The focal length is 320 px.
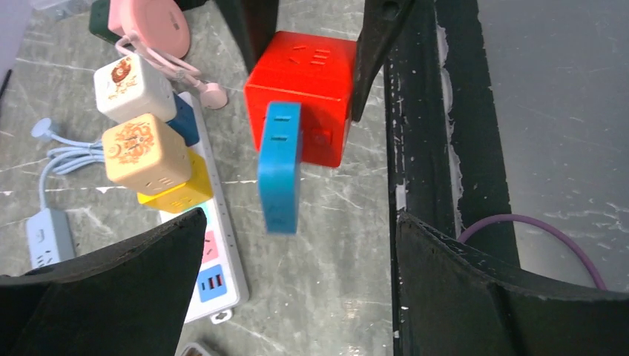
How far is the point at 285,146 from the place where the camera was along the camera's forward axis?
14.9cm

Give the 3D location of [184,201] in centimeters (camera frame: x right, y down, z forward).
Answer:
(-15.1, 2.5, 37.2)

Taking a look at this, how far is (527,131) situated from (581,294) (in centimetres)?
35.1

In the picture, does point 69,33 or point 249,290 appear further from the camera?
point 69,33

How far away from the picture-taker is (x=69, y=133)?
1.744 ft

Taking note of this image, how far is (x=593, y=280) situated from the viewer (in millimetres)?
300

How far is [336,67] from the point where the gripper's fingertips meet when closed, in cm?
9.3

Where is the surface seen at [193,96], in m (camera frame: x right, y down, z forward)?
(-0.174, -0.121, 0.463)

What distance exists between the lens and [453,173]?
0.36 m

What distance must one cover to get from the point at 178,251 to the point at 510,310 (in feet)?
0.34

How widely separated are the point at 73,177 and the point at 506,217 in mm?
606

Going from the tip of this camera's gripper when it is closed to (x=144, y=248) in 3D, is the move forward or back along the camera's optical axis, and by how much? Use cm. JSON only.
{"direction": "back", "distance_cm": 5.4}

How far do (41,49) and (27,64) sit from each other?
41 millimetres

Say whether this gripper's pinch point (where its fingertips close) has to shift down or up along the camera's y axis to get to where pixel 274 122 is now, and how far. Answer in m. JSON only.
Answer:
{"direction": "up", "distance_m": 0.046}

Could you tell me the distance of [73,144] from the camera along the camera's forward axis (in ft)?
1.55

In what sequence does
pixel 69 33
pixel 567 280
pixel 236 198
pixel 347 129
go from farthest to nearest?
pixel 69 33 → pixel 236 198 → pixel 567 280 → pixel 347 129

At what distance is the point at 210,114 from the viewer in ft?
1.55

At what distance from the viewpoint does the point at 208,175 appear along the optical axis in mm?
405

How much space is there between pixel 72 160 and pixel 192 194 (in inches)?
10.40

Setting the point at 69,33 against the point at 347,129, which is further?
the point at 69,33

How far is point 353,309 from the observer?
34.8cm

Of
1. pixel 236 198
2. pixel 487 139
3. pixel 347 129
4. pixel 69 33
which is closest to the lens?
pixel 347 129

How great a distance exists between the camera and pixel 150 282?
0.10 meters

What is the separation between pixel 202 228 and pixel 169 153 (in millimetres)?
183

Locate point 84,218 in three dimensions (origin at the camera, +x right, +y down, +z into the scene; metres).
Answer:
(-0.342, 0.057, 0.473)

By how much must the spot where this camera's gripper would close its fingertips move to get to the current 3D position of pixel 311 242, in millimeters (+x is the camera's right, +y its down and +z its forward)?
(3, 57, 231)

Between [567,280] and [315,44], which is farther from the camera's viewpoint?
[567,280]
